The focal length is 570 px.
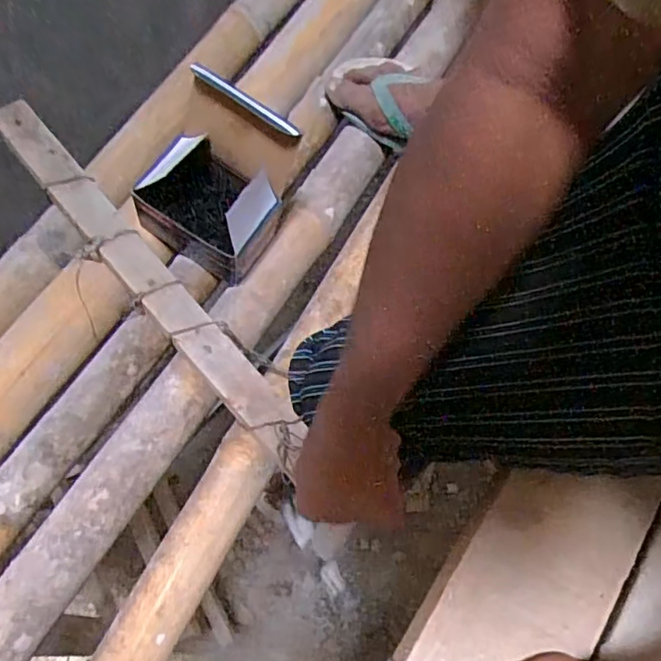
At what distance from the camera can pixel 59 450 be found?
0.511 metres

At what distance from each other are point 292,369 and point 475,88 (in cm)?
33.4

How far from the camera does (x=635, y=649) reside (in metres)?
0.416

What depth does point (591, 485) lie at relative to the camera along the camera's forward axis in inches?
18.07

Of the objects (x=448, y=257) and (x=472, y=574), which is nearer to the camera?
(x=448, y=257)

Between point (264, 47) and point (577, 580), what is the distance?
66.5 cm

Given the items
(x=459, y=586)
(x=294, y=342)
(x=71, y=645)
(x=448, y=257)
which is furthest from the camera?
(x=71, y=645)

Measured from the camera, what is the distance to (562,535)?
44.8 centimetres

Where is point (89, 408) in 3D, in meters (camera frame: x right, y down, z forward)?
(-0.225, 0.073, 0.527)

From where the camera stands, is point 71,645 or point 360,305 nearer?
point 360,305

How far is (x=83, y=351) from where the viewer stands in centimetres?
56.2

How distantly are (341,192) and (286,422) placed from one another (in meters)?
0.272

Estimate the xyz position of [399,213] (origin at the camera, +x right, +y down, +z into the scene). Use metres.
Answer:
(0.039, -0.065, 0.319)

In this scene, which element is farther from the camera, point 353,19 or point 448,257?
point 353,19

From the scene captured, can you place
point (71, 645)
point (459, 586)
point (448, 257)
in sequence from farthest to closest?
point (71, 645) → point (459, 586) → point (448, 257)

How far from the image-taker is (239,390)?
51.1 cm

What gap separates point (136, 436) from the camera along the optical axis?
51.3 cm

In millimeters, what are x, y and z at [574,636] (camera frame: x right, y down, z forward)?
(186, 234, 421)

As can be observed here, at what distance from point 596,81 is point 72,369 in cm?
50.1

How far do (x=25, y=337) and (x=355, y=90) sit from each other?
43.0 centimetres

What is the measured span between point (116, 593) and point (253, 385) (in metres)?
0.756

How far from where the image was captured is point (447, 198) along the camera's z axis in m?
0.305

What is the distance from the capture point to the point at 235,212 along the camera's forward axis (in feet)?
1.661
